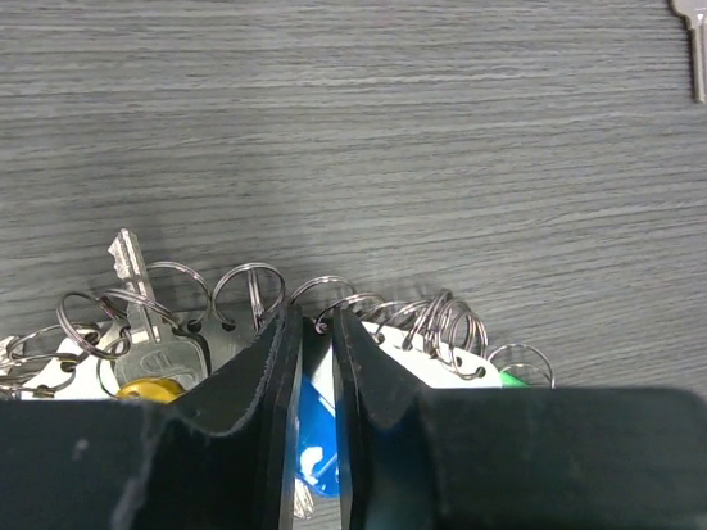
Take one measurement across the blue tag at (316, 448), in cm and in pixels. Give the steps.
Real span ≈ 3.3 cm
Edge pixels: (314, 389), (318, 494)
Span in pixels = √((318 − 314)² + (494 − 389)²) = 105 px
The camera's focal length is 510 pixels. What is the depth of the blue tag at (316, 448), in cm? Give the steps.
Distance from the camera = focal length × real span ÷ span in pixels = 510 × 3.3 ÷ 105 = 16.0 cm
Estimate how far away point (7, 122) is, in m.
0.14
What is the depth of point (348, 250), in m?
0.16
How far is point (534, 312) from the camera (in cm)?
18.0
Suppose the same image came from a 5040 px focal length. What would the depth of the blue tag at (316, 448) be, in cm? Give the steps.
Distance from the camera = focal length × real span ÷ span in pixels = 5040 × 3.3 ÷ 105 = 158.4 cm
